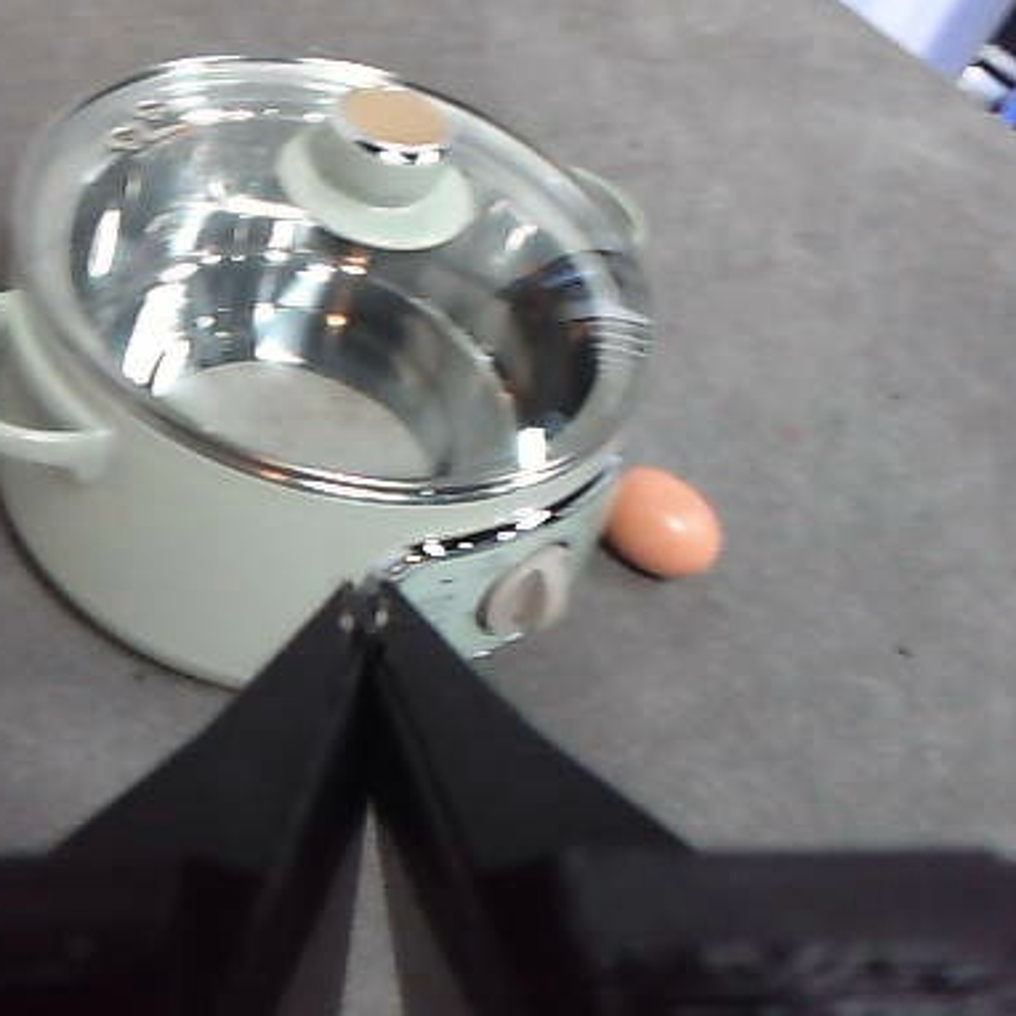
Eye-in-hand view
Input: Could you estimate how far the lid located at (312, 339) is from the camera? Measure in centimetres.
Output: ~56.2 centimetres
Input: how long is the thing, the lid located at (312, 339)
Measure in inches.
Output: ~9.1 inches
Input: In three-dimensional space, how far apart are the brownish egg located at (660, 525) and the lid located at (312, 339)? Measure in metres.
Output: ~0.178 metres
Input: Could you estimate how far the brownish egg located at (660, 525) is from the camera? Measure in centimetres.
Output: ~52.8 centimetres
